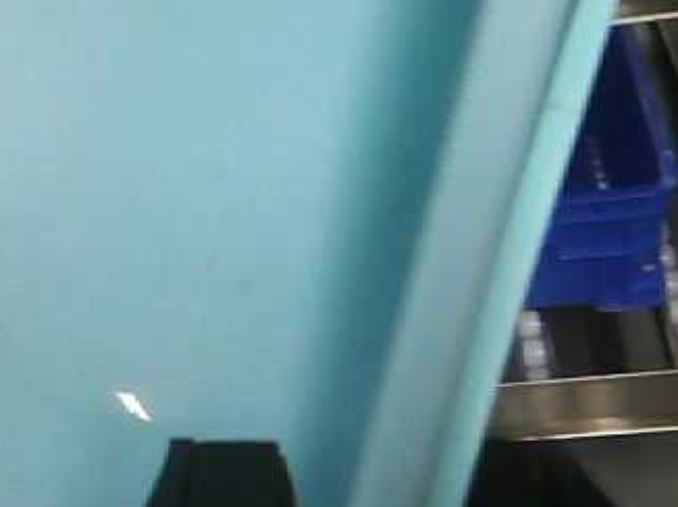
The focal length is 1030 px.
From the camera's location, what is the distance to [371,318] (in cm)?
15.7

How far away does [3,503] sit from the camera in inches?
7.11

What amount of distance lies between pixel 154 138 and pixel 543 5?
7.4 centimetres

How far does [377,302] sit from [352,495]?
4.7 centimetres

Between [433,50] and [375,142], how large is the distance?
17 millimetres

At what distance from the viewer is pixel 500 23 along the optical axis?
0.401ft

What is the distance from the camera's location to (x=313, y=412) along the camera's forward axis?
16.4cm

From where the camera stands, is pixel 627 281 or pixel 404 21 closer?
pixel 404 21

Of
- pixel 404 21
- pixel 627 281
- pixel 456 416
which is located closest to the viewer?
pixel 456 416

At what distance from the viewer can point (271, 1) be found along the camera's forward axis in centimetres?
16.0

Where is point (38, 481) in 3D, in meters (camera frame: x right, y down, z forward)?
(-0.051, 0.039, 0.178)

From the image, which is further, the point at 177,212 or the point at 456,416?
the point at 177,212

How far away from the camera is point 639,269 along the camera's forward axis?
0.90 metres

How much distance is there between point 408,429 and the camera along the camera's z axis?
0.11 m

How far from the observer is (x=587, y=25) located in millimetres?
114

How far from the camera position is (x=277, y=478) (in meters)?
0.10

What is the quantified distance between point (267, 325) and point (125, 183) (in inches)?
1.30

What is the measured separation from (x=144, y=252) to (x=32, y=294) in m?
0.02

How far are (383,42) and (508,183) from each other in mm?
47

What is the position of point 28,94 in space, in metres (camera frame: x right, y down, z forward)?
(-0.051, -0.026, 0.169)

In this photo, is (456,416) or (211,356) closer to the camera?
(456,416)

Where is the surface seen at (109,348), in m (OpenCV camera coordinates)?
(-0.039, 0.016, 0.174)

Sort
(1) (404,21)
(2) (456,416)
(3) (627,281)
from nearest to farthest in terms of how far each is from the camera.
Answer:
1. (2) (456,416)
2. (1) (404,21)
3. (3) (627,281)
